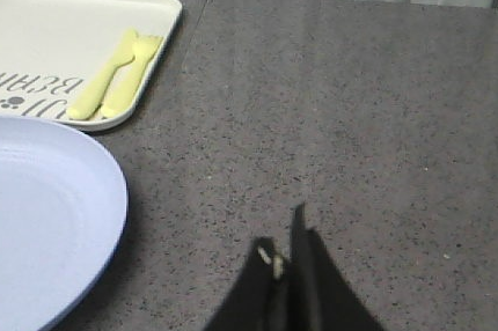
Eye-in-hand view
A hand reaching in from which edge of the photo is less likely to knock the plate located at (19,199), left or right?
Right
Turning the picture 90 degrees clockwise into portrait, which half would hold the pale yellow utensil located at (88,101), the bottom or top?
Top
